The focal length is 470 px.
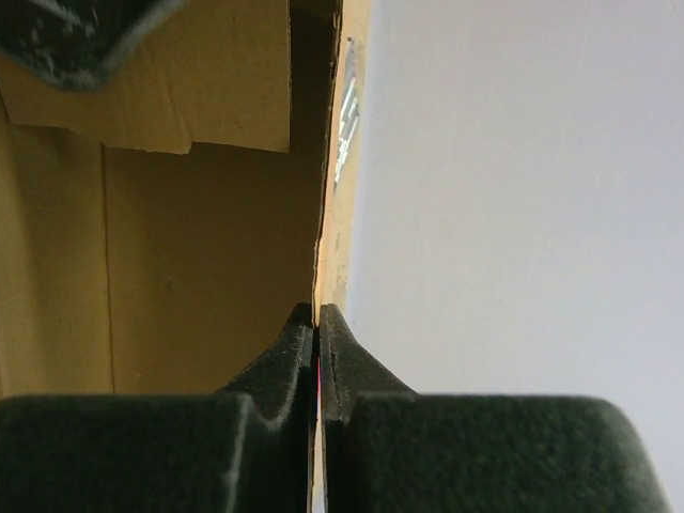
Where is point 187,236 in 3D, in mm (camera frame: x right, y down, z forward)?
(-59, -7, 174)

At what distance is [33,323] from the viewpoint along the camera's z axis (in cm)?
15.1

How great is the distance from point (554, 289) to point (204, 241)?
1.760 feet

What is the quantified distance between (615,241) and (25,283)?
597 millimetres

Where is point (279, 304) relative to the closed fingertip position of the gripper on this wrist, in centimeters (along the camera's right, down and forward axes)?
(-1.5, 0.0, 2.5)

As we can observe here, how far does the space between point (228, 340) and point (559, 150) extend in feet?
1.638

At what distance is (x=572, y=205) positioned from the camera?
565 millimetres

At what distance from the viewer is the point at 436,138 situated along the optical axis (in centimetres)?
58.9

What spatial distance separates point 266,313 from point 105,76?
0.322 feet

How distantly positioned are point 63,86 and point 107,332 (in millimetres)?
107

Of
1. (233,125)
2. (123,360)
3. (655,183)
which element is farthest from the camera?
(655,183)

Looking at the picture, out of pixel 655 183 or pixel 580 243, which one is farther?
pixel 580 243

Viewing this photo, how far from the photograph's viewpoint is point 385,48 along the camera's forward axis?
0.575 meters

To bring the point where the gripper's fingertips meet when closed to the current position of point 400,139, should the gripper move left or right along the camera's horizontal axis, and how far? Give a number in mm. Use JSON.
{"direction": "right", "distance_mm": 83}

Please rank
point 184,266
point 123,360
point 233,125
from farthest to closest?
1. point 123,360
2. point 184,266
3. point 233,125

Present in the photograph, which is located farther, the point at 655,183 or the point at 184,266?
the point at 655,183

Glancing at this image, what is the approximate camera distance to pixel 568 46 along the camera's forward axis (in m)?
0.519

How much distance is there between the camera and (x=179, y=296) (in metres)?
0.182

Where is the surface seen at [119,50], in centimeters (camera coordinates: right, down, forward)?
(-4.9, -4.5, 9.9)

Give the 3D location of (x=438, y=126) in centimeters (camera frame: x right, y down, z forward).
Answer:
(11.9, -16.1, 58.5)

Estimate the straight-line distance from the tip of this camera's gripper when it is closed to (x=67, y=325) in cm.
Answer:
9.5

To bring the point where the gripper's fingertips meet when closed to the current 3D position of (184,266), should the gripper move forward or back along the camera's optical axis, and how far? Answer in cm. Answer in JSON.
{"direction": "forward", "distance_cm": 2.9}

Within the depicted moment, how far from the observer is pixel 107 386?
19.4cm

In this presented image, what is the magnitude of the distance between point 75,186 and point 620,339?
2.081ft

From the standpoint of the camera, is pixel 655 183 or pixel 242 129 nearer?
pixel 242 129

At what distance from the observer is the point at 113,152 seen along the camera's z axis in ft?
0.549

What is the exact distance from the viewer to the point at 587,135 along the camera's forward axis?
1.768 ft
